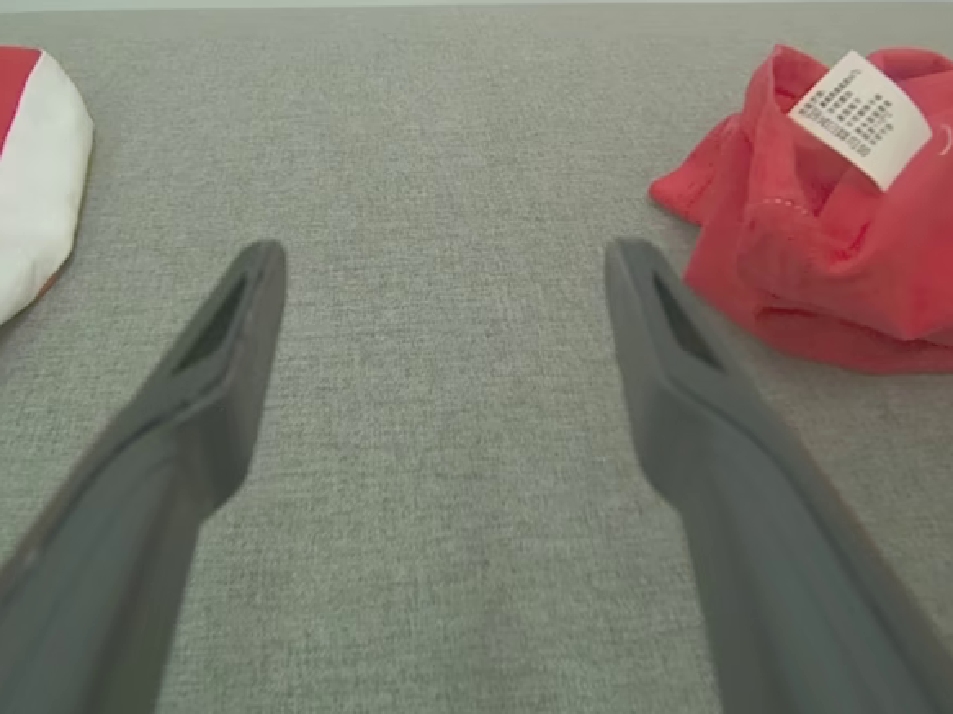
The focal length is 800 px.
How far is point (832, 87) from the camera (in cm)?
22.2
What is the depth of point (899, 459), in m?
0.21
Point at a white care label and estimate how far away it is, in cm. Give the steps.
Location: (852, 111)
Edge pixels: (820, 81), (911, 156)
Size in the image = √((911 − 820)² + (156 − 81)²) = 118 px
Real size ≈ 3.2 cm
Distance from the camera = focal length × real size ÷ size in the image = 800 × 3.2 ÷ 118 = 21.7 cm
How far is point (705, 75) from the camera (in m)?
0.39
